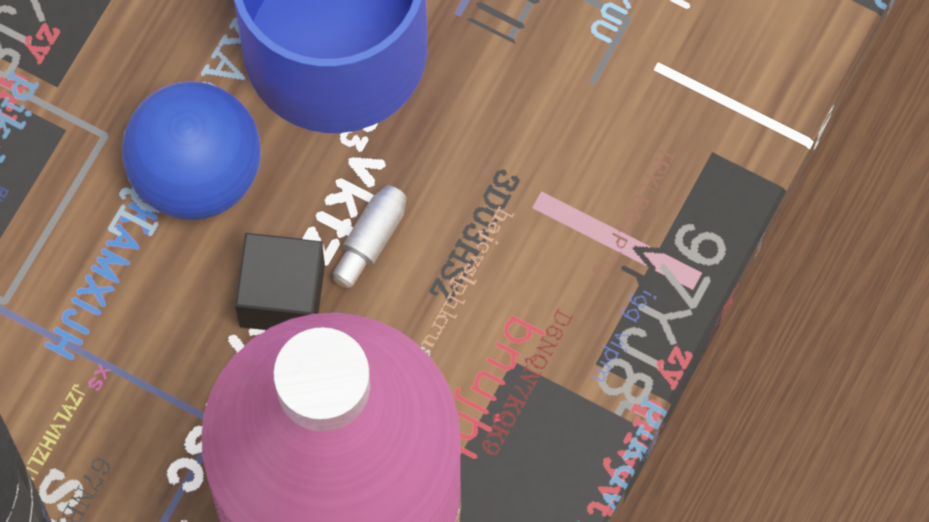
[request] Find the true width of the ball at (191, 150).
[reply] 0.06 m
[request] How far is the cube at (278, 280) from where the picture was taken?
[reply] 1.43 m
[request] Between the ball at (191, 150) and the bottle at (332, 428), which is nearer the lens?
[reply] the bottle
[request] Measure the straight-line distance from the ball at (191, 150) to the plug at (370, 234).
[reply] 0.08 m
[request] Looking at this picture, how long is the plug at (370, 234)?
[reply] 0.05 m
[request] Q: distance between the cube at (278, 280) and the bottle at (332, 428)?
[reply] 0.30 m
